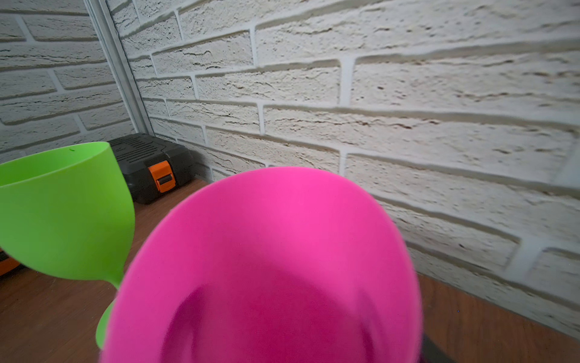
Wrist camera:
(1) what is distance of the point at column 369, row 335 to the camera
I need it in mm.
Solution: 82 mm
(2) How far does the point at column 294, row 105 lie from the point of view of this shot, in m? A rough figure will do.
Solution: 0.27 m
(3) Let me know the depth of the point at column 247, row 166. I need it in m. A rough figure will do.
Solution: 0.39 m
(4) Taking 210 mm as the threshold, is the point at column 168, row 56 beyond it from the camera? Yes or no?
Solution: Yes
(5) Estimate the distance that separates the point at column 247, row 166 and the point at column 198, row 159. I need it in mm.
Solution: 179 mm
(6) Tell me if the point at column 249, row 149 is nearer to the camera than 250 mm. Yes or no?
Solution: No
